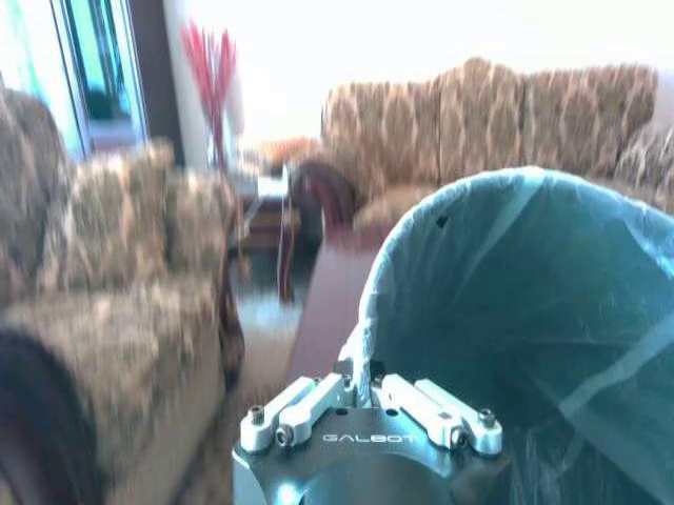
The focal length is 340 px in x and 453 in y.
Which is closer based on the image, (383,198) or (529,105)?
(383,198)

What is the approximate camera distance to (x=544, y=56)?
2.378m

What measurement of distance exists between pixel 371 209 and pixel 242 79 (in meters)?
1.430

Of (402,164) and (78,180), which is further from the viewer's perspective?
(402,164)

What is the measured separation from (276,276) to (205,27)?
152.3 centimetres

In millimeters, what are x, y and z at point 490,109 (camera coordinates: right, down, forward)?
(958, -690, 2193)

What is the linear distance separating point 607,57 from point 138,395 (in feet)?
10.010

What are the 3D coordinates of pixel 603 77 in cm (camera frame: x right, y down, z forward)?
(163.1, -81.6, 211.1)

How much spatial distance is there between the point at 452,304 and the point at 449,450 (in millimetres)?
141

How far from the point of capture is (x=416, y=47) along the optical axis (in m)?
2.430

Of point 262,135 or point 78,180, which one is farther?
point 262,135

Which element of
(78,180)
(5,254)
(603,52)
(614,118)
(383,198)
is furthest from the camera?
(603,52)

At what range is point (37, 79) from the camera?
2256 mm

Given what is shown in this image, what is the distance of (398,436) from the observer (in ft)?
0.417

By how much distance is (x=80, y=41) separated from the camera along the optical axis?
2204 mm

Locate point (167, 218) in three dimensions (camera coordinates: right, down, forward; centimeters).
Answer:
(-63.5, -9.6, 125.0)

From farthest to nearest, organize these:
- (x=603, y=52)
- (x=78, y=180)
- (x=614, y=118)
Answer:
(x=603, y=52), (x=614, y=118), (x=78, y=180)

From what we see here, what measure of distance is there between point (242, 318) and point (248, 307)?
10.4 centimetres

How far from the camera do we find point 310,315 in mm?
798

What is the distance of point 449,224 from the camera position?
0.219 metres

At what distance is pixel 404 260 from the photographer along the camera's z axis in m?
0.206

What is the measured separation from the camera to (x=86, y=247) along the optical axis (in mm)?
1135

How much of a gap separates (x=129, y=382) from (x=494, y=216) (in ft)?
2.781
